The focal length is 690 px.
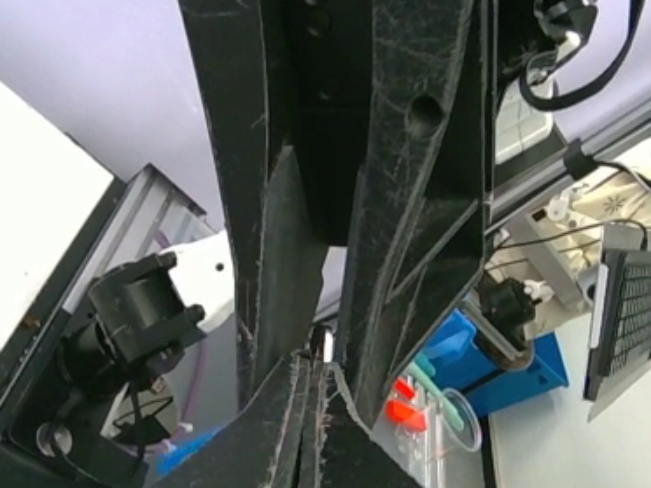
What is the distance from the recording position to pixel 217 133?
171 millimetres

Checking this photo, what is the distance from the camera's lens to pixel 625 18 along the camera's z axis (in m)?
0.67

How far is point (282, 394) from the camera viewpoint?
0.383 feet

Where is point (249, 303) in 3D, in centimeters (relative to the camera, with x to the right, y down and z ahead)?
(-1.8, 1.5, 16.7)

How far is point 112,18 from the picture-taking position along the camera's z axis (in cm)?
72.8

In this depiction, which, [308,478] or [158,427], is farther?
[158,427]

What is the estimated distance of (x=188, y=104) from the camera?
2.555 ft

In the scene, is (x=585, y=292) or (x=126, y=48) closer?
(x=126, y=48)

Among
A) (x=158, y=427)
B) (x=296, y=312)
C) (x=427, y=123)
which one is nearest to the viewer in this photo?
(x=427, y=123)

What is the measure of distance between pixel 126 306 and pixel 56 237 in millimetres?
197

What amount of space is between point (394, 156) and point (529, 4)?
0.454 ft

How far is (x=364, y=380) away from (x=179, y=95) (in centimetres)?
66.6

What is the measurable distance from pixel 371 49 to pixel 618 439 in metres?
2.62

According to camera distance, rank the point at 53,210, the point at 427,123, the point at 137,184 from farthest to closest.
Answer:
the point at 137,184 → the point at 53,210 → the point at 427,123

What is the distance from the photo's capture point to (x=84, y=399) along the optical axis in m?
0.58

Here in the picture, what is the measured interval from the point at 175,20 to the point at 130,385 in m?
0.37

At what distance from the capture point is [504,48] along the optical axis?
0.900 feet

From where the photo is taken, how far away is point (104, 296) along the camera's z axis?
518 millimetres

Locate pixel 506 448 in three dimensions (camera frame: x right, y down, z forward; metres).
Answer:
(0.751, 0.849, 2.788)

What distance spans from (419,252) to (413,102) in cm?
4.2

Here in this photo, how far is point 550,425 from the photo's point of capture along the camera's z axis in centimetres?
268.7

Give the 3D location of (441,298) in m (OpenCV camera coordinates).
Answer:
(0.033, 0.016, 0.196)

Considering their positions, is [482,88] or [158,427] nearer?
[482,88]
